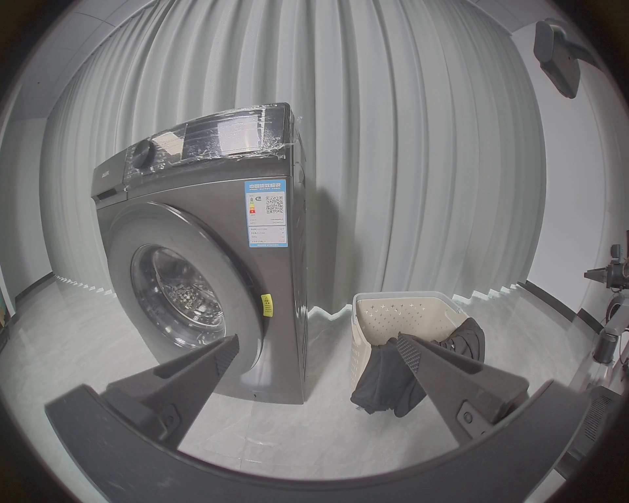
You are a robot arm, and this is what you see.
Between the blue label at pixel <266, 214> and pixel <348, 290>, how far is it (centimeters)? Just the number.
81.5

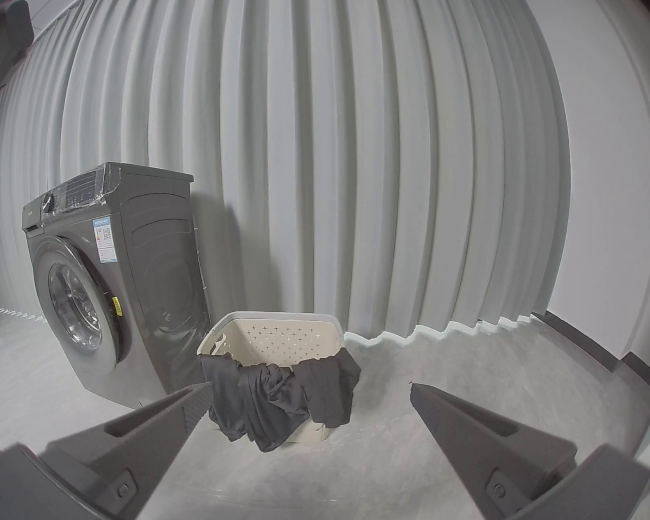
Between the basket at pixel <277, 337> and pixel <405, 307>, how far is it (centimeters)? Just the number.
67.3

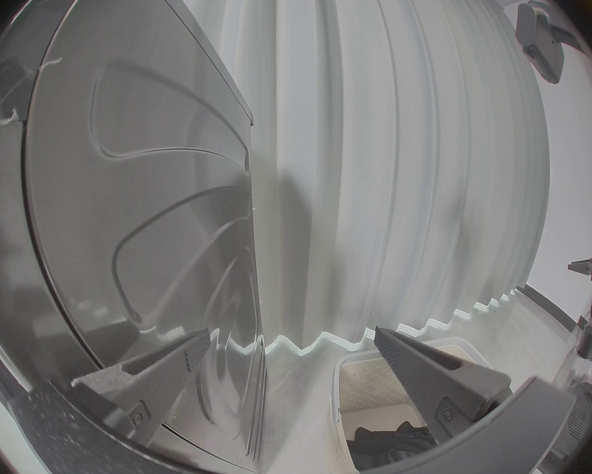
Between pixel <198, 215> and pixel <388, 117>, how far is it (centimeters)? Just the number.
58.3

